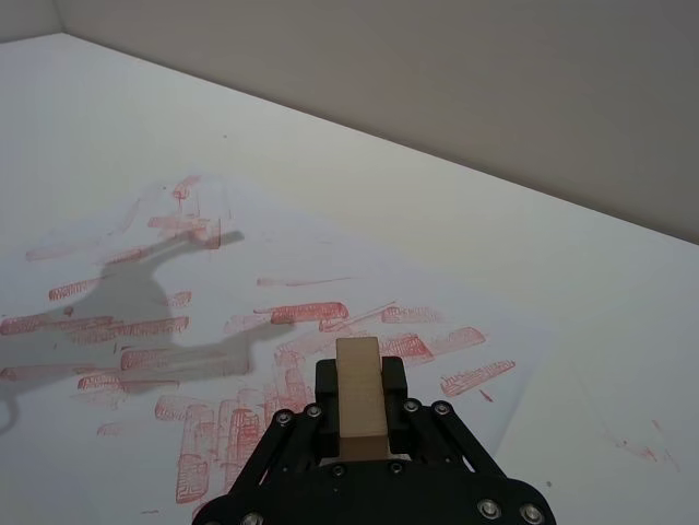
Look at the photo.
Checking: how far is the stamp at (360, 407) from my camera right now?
roughly 15.0 cm
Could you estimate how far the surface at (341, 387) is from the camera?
roughly 15.5 cm
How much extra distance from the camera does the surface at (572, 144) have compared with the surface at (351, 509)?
roughly 23.3 cm
